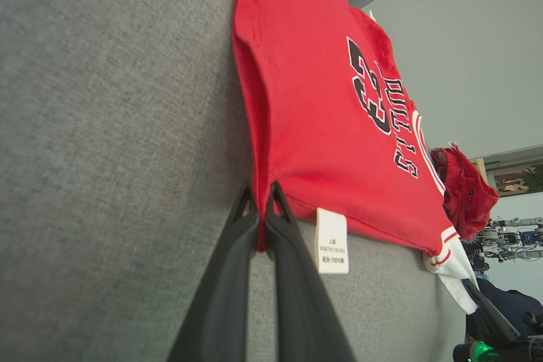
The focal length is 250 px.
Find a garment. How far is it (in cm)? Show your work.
Position in the image: (471, 197)
Opposite edges: (441, 148), (485, 226)
Span in pixels = √((485 - 441)² + (226 - 148)²) = 90 px
Real span ≈ 15.1 cm
Depth = focal length · real span / span in pixels = 250 · 15.1 / 90 = 41.9 cm
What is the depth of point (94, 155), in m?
0.081
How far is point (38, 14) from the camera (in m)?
0.075
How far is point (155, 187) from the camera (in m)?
0.093
